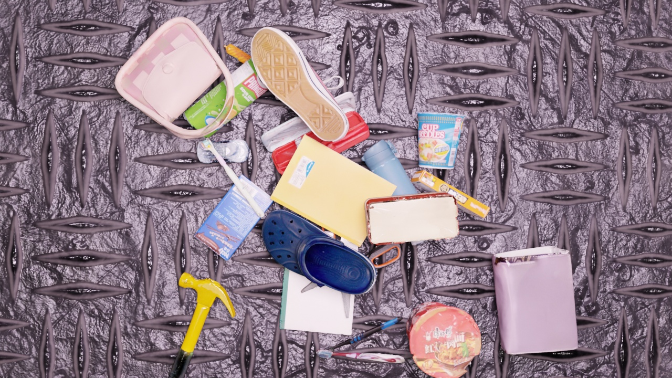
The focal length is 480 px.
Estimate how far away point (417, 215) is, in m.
0.867
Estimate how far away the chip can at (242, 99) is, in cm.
94.3
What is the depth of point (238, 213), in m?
0.964
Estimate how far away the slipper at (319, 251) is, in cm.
93.0
